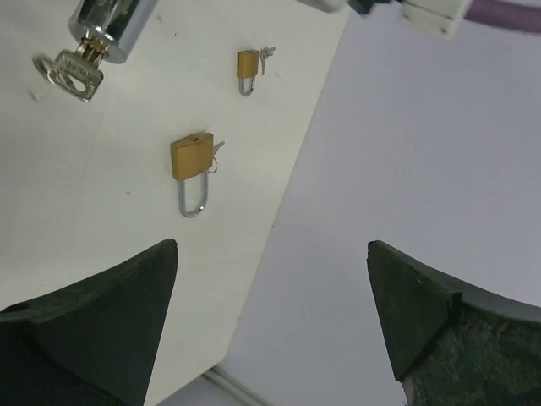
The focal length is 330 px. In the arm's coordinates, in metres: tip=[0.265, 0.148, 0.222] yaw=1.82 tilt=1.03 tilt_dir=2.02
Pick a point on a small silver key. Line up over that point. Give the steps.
Small silver key: pixel (267, 52)
Where the gripper would land: (17, 131)
Gap right in the picture ≈ 0.330 m
Gap up in the picture ≈ -0.023 m (measured in the arm's xy plane; from this camera angle, the point appears above the landing spot)
Picture right, in the arm's axes = (cos(yaw), sin(yaw)) = (cos(1.82), sin(1.82)) = (-0.247, 0.969)
Picture up, in the arm's axes = (-sin(yaw), cos(yaw)) = (-0.969, -0.247)
Move = gap right × picture right + gap up × picture up = 0.330 × (-0.247, 0.969) + (-0.023) × (-0.969, -0.247) = (-0.059, 0.325) m
Goal = tip + move = (0.265, 0.148) + (-0.059, 0.325) = (0.206, 0.473) m
Distance to move = √((-0.059)² + 0.325²) = 0.330 m
Lined up already (within 0.02 m)? 0.330 ≥ 0.02, so no
